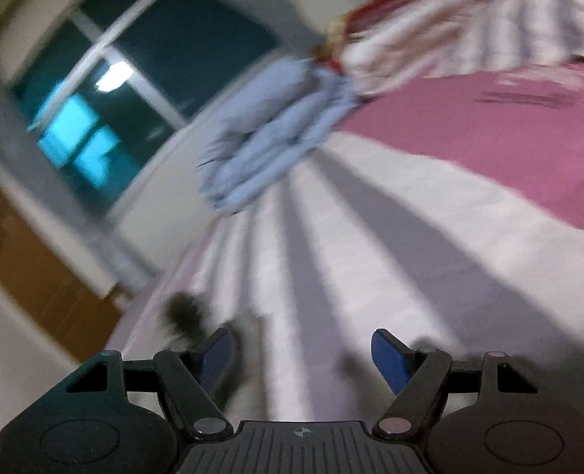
Need to know how much deeper point (221, 31) is than point (448, 292).
a. 0.30 m b. 0.64 m c. 1.37 m d. 2.90 m
c.
I want to know how far point (105, 111) is from the camera.
a. 5.35 m b. 0.89 m c. 2.95 m d. 1.62 m
d.
Point (324, 245) vs point (217, 64), which is nearer the lens?
a. point (324, 245) b. point (217, 64)
a.
Depth estimate for point (45, 157), please.
a. 0.81 m b. 1.49 m
b.
